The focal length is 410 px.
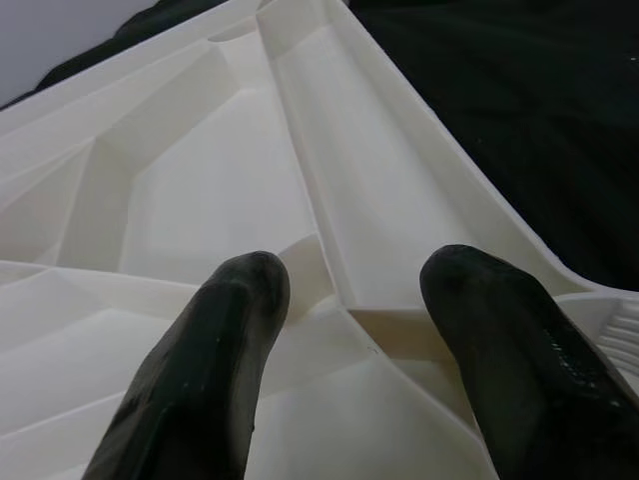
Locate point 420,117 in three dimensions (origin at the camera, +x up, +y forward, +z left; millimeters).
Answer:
(44, 146, -35)

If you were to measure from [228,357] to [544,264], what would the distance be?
0.278 ft

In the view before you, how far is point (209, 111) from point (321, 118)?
0.07 metres

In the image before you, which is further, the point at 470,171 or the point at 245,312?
the point at 470,171

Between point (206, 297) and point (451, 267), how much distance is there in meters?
0.05

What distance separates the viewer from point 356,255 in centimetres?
12.9

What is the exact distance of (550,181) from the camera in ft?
0.40

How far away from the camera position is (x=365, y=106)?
17.6cm

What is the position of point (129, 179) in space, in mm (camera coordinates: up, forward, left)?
(30, 198, 96)

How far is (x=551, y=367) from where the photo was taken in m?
0.06

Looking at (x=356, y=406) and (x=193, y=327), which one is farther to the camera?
(x=356, y=406)

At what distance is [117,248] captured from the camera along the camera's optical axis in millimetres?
173

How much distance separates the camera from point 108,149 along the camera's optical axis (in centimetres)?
20.1

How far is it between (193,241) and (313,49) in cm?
12.9

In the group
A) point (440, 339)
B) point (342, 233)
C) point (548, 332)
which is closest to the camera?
point (548, 332)

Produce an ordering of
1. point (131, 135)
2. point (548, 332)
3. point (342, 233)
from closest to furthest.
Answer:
1. point (548, 332)
2. point (342, 233)
3. point (131, 135)

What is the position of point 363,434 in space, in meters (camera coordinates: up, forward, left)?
(-0.048, 0.100, -0.010)

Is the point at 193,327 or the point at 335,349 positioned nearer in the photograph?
the point at 193,327

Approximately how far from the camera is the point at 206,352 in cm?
6.0

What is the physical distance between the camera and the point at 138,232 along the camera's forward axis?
0.17 metres

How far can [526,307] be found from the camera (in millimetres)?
66

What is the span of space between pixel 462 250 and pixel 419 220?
42 millimetres

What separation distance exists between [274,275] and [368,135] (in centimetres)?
9.4
